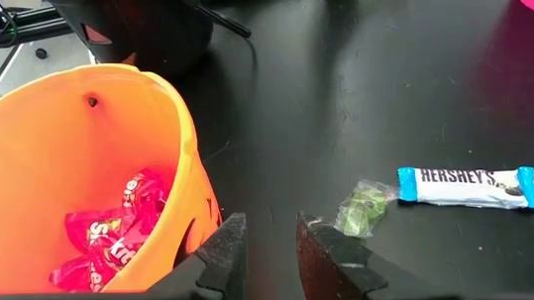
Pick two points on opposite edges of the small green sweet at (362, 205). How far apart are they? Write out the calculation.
True size ≈ 2.9 cm
Opposite edges: (348, 196), (380, 218)
Apparent size = √((380 − 348)² + (218 − 196)²) = 39 px
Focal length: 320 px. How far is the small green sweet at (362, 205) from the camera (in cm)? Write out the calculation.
Depth = focal length × true size / apparent size = 320 × 2.9 / 39 = 23.8 cm
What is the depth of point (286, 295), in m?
0.23
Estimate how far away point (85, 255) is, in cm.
27.1
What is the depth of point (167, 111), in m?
0.20
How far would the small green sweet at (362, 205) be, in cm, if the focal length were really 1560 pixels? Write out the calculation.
Depth = focal length × true size / apparent size = 1560 × 2.9 / 39 = 116.0 cm
